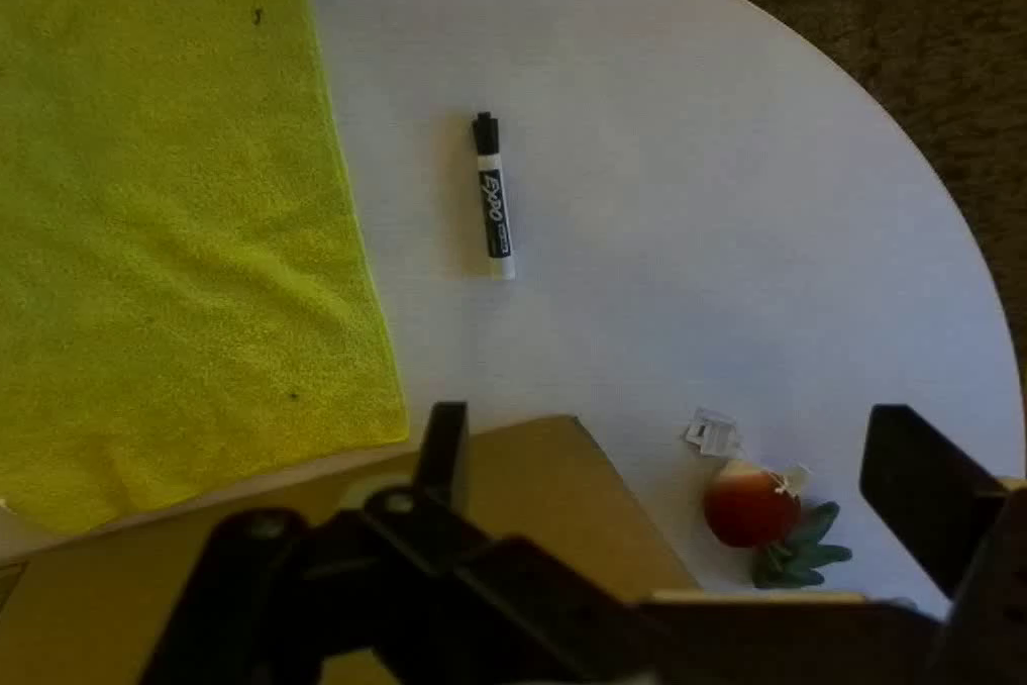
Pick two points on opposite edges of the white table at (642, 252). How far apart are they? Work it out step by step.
True size ≈ 35.0 cm
Edge pixels: (557, 412), (769, 17)
Size in pixels = √((769 − 557)² + (412 − 17)²) = 448 px
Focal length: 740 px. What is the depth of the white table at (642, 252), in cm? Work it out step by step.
Depth = focal length × true size ÷ size in pixels = 740 × 35.0 ÷ 448 = 57.8 cm
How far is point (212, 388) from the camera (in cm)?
54.8
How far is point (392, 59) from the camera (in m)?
0.500
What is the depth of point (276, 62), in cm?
48.2
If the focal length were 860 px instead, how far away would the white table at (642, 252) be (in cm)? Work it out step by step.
Depth = focal length × true size ÷ size in pixels = 860 × 35.0 ÷ 448 = 67.2 cm
